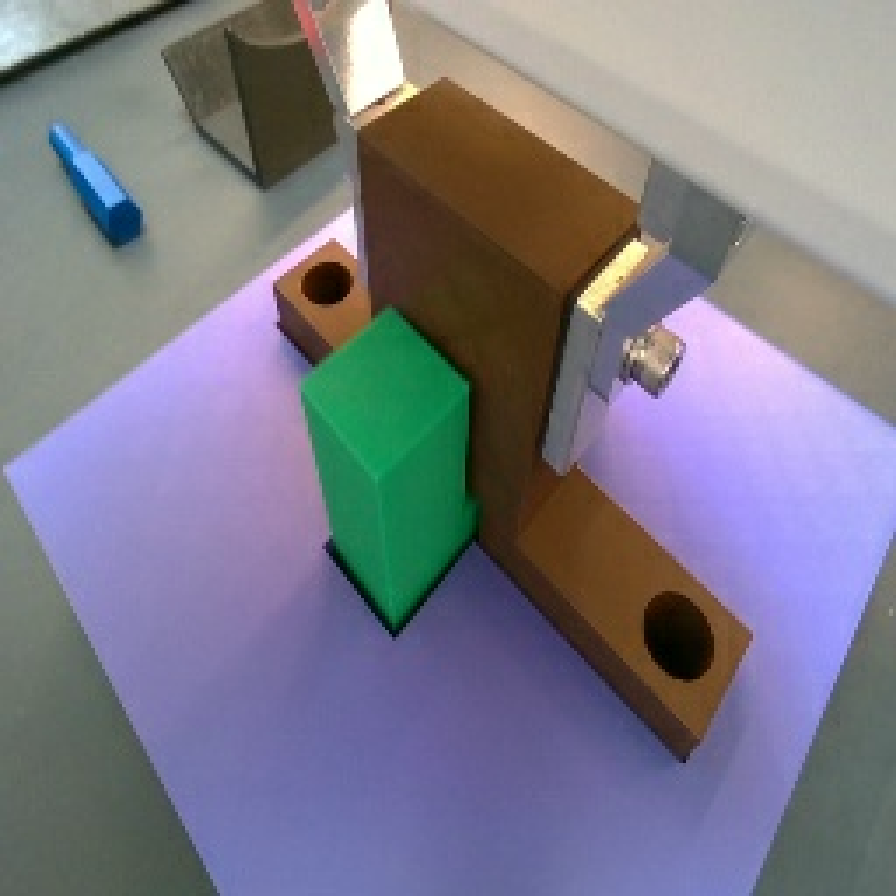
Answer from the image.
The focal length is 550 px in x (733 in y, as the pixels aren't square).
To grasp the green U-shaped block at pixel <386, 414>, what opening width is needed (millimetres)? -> 38 mm, roughly.
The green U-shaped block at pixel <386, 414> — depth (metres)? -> Its depth is about 0.126 m.
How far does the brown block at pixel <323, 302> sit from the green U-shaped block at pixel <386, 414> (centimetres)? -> About 11.5 cm.
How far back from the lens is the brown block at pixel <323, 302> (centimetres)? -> It's about 22.8 cm away.
